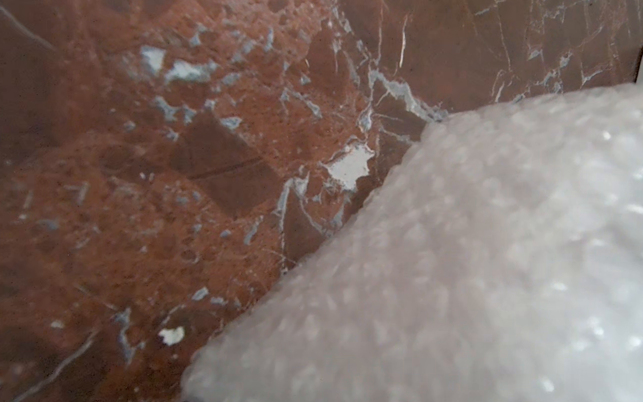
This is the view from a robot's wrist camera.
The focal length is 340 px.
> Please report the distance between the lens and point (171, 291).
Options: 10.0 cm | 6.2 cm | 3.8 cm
10.0 cm
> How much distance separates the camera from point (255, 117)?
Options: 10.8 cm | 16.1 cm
10.8 cm
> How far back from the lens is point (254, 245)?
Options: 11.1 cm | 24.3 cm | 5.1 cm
11.1 cm
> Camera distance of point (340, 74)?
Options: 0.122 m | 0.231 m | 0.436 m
0.122 m
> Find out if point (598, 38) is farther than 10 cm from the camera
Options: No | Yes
Yes
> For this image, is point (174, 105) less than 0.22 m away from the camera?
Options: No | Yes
Yes
